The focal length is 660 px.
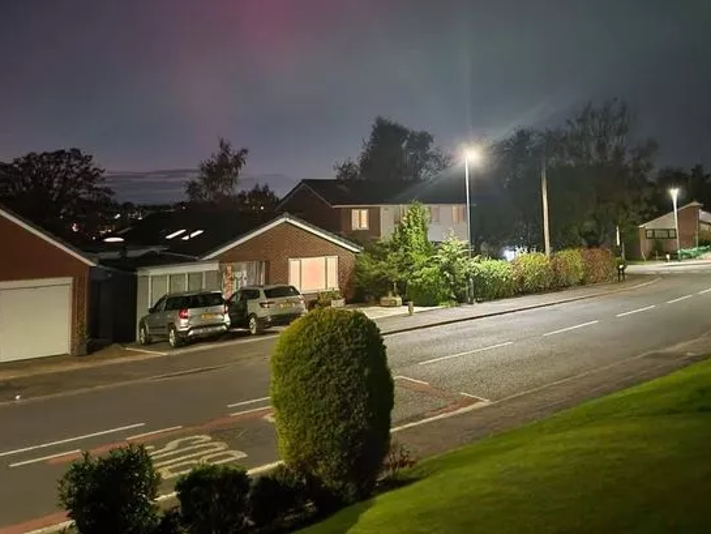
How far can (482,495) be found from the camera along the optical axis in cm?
594

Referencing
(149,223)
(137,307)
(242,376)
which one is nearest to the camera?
(242,376)

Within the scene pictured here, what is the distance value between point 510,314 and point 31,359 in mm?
18870

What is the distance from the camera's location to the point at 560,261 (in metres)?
39.7

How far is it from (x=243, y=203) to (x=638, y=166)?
139ft

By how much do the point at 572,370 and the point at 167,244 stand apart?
2287cm

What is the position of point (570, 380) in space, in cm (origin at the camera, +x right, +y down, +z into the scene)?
(491, 259, 1505)

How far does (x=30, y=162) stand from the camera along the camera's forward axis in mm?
43248

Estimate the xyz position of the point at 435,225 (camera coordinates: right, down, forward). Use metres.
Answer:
(6.95, -3.64, 57.57)

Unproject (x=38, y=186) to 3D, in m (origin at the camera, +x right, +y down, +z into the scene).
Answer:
(-20.89, -5.33, 43.28)

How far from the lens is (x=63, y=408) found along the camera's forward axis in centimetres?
1509

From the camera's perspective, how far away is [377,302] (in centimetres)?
3416

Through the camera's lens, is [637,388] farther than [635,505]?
Yes

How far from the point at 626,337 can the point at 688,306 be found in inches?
384

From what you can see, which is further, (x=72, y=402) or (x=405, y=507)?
(x=72, y=402)

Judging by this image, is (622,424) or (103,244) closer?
(622,424)

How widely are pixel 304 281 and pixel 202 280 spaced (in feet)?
19.4

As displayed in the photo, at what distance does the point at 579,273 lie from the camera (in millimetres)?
41022

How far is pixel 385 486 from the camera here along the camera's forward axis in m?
7.76

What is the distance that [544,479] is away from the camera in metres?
6.14

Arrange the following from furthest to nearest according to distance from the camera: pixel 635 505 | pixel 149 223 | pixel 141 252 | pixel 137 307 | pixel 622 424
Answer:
1. pixel 149 223
2. pixel 141 252
3. pixel 137 307
4. pixel 622 424
5. pixel 635 505

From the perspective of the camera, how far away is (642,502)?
5358mm

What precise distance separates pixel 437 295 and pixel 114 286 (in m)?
15.2
